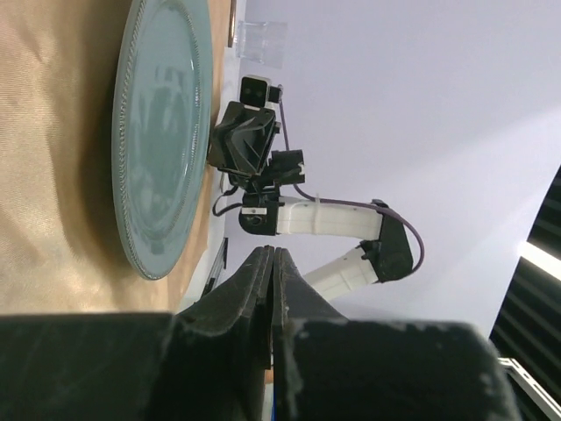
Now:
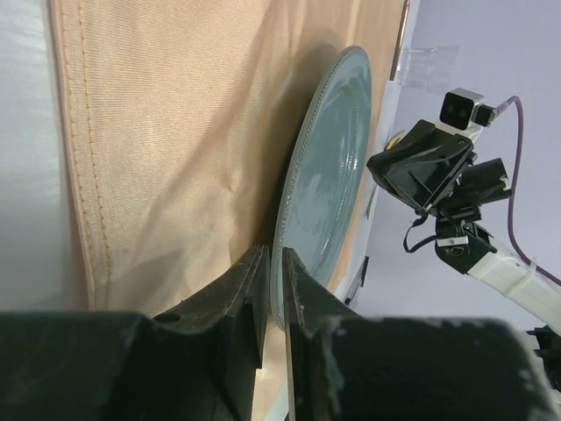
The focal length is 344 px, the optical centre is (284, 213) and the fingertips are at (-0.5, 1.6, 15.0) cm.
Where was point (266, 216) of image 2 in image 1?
[99, 125]
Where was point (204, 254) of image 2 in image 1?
[8, 142]
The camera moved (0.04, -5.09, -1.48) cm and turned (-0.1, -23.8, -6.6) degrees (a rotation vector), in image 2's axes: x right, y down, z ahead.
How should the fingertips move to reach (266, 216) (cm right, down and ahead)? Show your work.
In image 1: (99, 125)
Lens distortion: small
Corrected for the turn = (99, 125) rotated by (0.1, 23.8, 6.6) degrees = (266, 124)
Parallax in y = 124 − 216 = -92 px
Pixels from centre = 124 − 213 = -89 px
Depth = (focal length × move down − pixels from centre × move ahead) / parallax = (344 × (-5.09) − (-89) × (-1.48)) / (-92) = (-1750.96 − 131.72) / (-92) = -1882.68 / (-92) = 20.5 cm
Right of the camera = (x − centre x) × depth / focal length = (266 − 284) × 20.5 / 344 = -1.1 cm
Down from the camera = (y − centre y) × depth / focal length = (216 − 213) × 20.5 / 344 = 0.2 cm
Offset = (right, down, depth) − fingertips = (-1.1, 0.2, 20.5) − (-0.5, 1.6, 15.0) = (-0.6, -1.4, 5.5) cm
Would closing now pinch that exact spot? no
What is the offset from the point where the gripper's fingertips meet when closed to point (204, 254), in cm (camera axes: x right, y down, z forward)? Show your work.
In image 1: (8, 142)
Lens distortion: small
Corrected for the turn = (8, 142) rotated by (0.1, 23.8, 6.6) degrees = (199, 137)
Parallax in y = 137 − 254 = -117 px
Pixels from centre = 137 − 213 = -76 px
Depth = (focal length × move down − pixels from centre × move ahead) / parallax = (344 × (-5.09) − (-76) × (-1.48)) / (-117) = (-1750.96 − 112.48) / (-117) = -1863.44 / (-117) = 15.9 cm
Right of the camera = (x − centre x) × depth / focal length = (204 − 284) × 15.9 / 344 = -3.7 cm
Down from the camera = (y − centre y) × depth / focal length = (254 − 213) × 15.9 / 344 = 1.9 cm
Offset = (right, down, depth) − fingertips = (-3.7, 1.9, 15.9) − (-0.5, 1.6, 15.0) = (-3.2, 0.3, 0.9) cm
Would closing now pinch that exact spot? maybe
